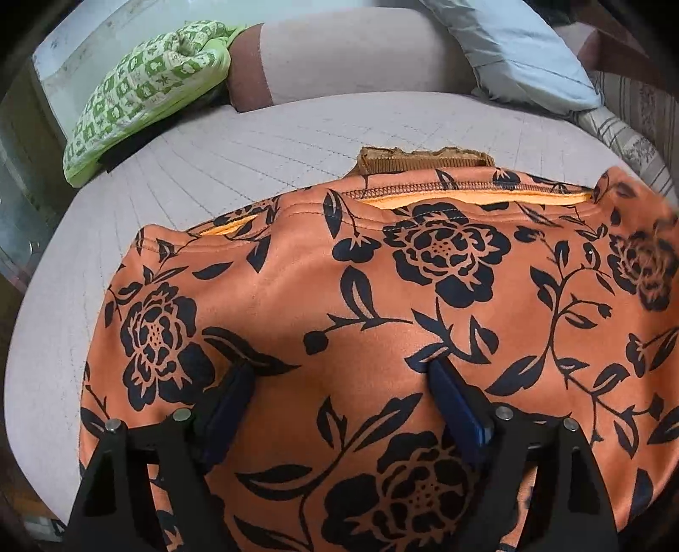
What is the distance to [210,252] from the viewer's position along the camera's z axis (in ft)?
0.474

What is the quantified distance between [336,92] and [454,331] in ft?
1.558

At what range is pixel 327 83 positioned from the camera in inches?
14.28

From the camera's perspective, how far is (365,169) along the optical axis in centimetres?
17.5

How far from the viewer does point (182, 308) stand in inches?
4.71

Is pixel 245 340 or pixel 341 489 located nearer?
pixel 341 489

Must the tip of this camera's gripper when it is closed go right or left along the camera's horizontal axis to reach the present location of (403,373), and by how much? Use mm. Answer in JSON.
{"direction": "right", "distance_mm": 26}

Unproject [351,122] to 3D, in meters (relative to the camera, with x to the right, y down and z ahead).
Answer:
(0.019, -0.233, 0.304)

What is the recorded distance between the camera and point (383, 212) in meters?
0.147

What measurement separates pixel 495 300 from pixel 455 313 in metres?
0.022

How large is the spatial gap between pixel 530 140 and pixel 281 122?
390mm

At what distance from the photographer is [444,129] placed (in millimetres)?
279

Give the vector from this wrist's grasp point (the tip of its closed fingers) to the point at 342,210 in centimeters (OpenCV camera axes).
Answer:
(0.3, -8.0, 1.0)

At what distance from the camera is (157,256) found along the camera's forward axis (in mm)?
152

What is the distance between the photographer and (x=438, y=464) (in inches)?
2.97

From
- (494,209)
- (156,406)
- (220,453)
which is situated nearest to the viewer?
(220,453)

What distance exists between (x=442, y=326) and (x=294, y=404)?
68 mm

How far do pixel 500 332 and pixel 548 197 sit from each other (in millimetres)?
143

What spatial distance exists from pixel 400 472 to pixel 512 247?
0.401ft

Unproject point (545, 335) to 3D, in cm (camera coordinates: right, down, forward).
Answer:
(9.3, 1.9, 8.9)

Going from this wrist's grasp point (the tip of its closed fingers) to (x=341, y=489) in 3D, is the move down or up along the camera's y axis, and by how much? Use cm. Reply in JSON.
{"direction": "down", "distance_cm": 3.7}

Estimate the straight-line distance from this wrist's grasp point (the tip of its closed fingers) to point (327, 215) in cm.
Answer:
7.7

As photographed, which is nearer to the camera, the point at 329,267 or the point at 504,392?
the point at 504,392

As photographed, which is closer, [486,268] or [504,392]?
[504,392]

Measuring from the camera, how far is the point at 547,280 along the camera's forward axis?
104 mm

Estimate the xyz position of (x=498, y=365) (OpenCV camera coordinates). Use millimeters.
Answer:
(65, 30, 89)

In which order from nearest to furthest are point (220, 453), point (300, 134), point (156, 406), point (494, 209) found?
point (220, 453) → point (156, 406) → point (494, 209) → point (300, 134)
